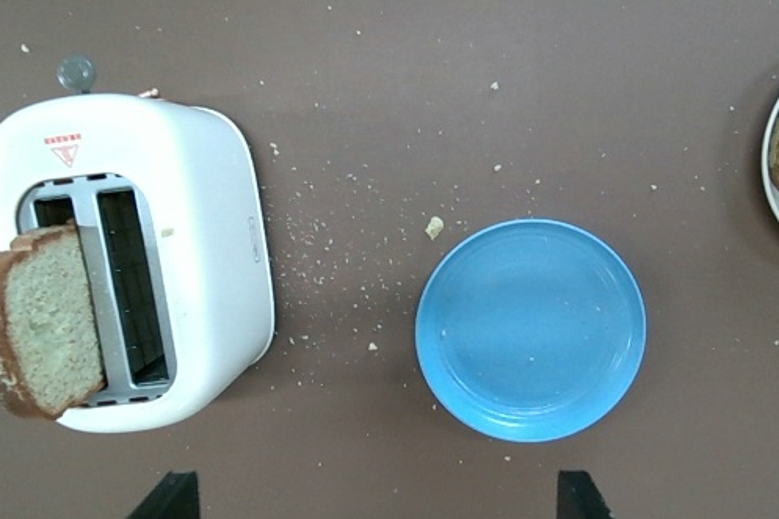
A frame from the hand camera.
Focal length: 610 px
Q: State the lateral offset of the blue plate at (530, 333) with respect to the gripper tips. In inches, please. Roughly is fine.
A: 4 inches to the right.
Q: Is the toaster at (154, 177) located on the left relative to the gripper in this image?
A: Yes.
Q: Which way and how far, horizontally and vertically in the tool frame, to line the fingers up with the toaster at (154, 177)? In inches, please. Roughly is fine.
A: 6 inches to the left; 4 inches up.
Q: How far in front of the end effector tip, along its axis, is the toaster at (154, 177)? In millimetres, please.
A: 221 millimetres.
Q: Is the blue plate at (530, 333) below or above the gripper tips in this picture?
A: Above.
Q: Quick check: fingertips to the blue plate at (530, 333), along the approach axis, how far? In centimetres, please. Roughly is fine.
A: 38 centimetres.
